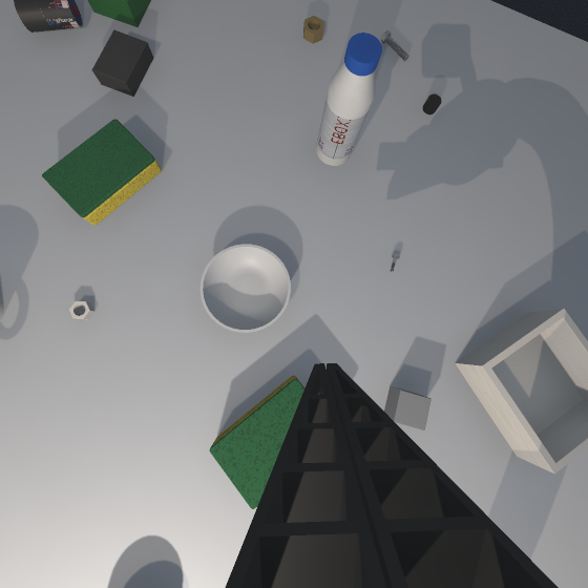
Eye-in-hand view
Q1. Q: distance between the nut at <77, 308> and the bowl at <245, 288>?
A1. 18.8 centimetres

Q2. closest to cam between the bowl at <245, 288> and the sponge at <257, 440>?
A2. the sponge

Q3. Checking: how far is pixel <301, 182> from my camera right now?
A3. 40.8 centimetres

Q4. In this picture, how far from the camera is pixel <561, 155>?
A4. 43.8 centimetres

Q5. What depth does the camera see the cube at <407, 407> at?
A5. 34.1 centimetres

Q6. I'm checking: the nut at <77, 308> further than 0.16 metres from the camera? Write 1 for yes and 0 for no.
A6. 1

